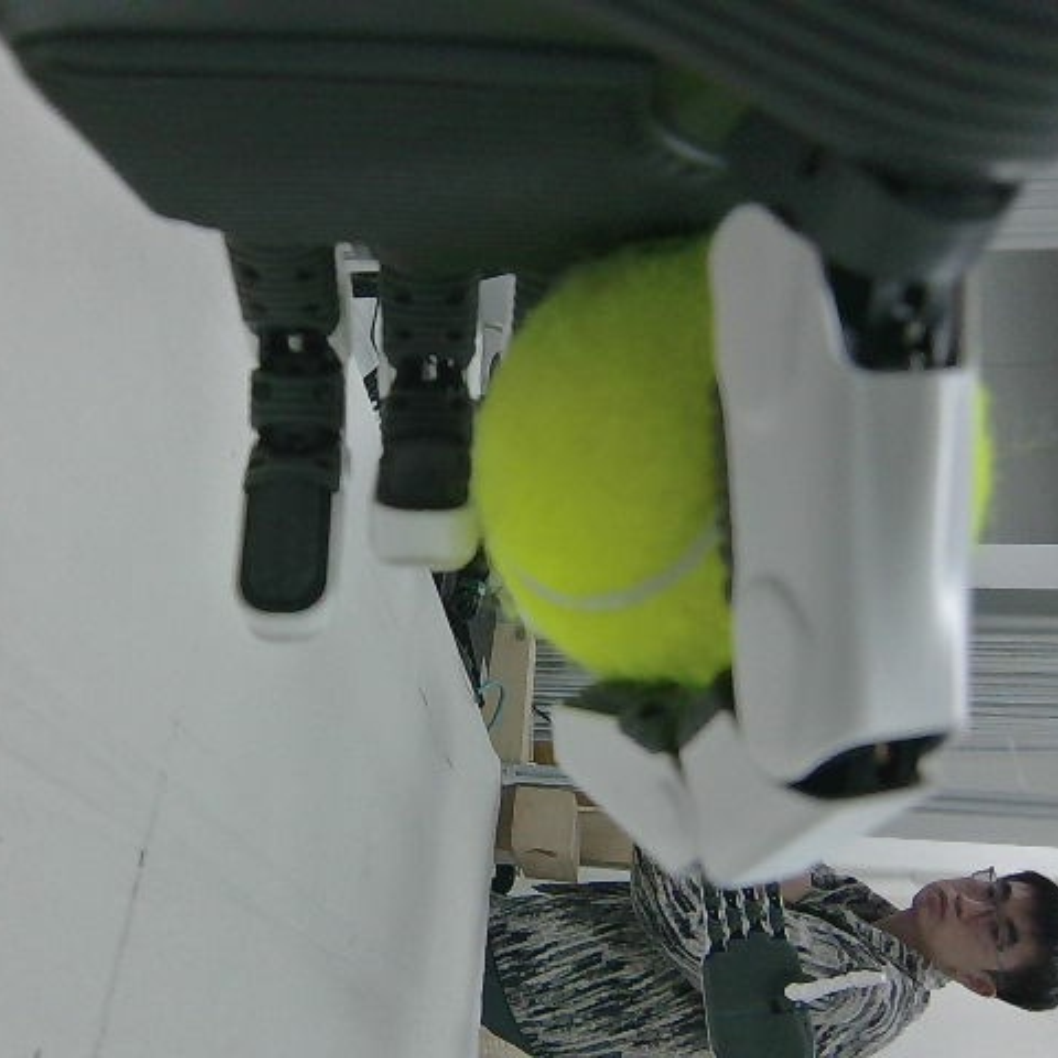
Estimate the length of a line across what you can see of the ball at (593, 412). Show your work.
Actual size ~ 4.7 cm
Edges: (582, 270), (614, 677)
Size in pixels = sqrt((614 - 582)**2 + (677 - 270)**2) = 408 px
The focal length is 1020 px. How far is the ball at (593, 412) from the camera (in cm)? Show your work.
Depth = focal length * actual size / size in pixels = 1020 * 4.7 / 408 = 11.8 cm
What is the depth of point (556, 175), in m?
0.089
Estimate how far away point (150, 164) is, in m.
0.089
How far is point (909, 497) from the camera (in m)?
0.083
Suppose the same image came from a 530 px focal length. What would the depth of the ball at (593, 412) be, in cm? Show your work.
Depth = focal length * actual size / size in pixels = 530 * 4.7 / 408 = 6.1 cm
